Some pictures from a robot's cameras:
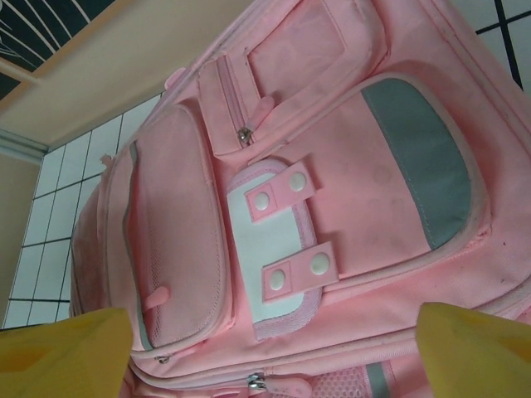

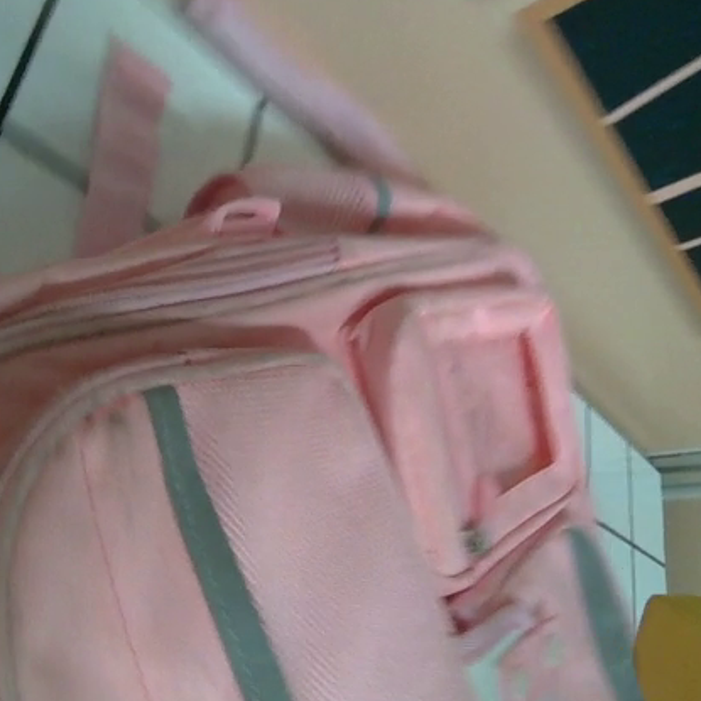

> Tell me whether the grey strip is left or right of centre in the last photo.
left
